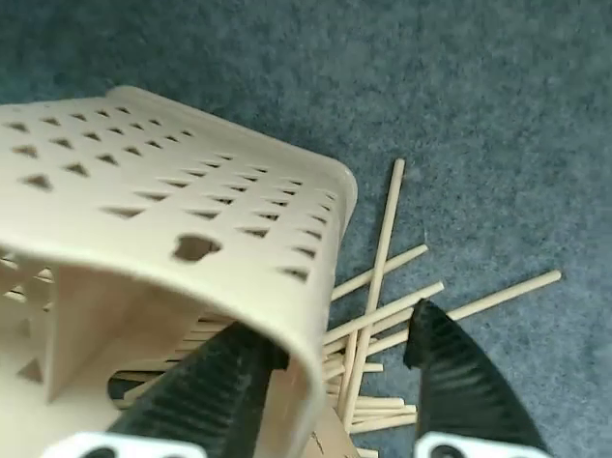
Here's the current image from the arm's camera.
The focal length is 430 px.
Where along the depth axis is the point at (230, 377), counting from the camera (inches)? roughly 3.8 in
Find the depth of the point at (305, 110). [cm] roughly 25.0 cm
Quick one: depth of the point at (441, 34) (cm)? roughly 24.3 cm
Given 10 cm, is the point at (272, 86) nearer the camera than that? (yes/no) no
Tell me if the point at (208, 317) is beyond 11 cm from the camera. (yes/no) yes
